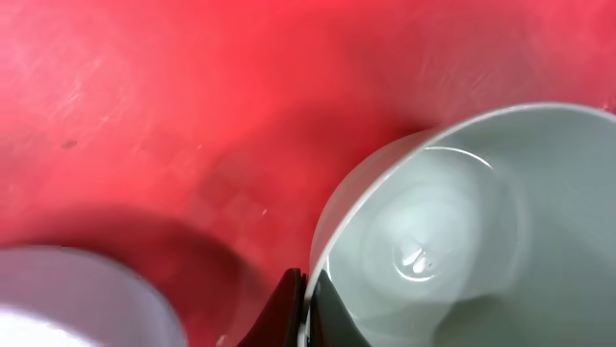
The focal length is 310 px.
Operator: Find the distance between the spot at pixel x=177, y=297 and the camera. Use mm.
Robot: 120
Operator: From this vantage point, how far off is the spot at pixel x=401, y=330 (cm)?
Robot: 12.6
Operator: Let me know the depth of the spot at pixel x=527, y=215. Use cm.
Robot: 11.9
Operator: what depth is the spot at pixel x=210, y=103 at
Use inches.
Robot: 4.2
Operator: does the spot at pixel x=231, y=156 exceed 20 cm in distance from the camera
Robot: no
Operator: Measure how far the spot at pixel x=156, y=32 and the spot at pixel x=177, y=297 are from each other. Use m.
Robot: 0.095
